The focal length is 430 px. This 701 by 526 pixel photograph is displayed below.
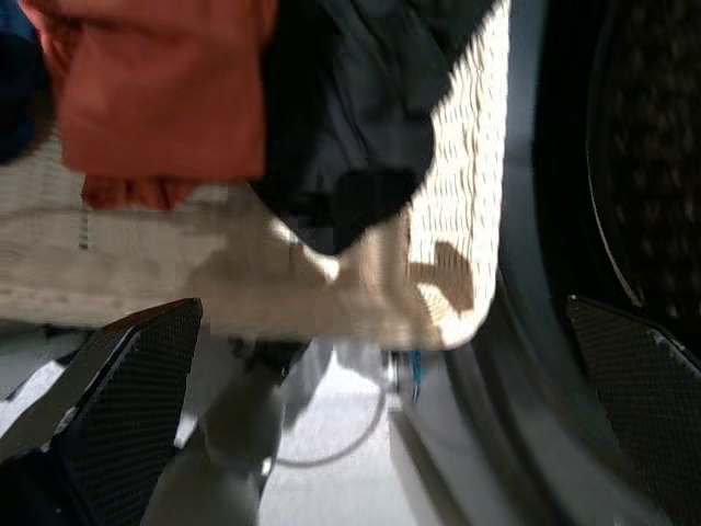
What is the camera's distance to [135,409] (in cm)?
7.2

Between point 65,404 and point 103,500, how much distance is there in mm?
16

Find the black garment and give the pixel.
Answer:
[351,121]

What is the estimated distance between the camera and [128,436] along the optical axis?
70mm

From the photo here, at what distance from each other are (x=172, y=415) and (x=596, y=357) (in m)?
0.09

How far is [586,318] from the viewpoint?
9.7cm

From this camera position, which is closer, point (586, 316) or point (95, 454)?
point (95, 454)

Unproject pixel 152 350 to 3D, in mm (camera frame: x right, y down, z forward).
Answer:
(-36, 16, 79)

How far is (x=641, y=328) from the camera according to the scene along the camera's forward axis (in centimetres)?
7.7

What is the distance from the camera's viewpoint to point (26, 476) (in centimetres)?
5.4

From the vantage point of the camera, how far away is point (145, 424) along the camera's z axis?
0.247 feet

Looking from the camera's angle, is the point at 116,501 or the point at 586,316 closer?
the point at 116,501

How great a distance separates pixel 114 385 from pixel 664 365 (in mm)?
90

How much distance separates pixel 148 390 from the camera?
0.08 metres

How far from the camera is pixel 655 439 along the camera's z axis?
0.07 m

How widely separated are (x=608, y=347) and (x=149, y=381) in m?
0.09

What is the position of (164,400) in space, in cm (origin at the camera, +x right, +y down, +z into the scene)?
(-3.6, 2.7, 8.3)
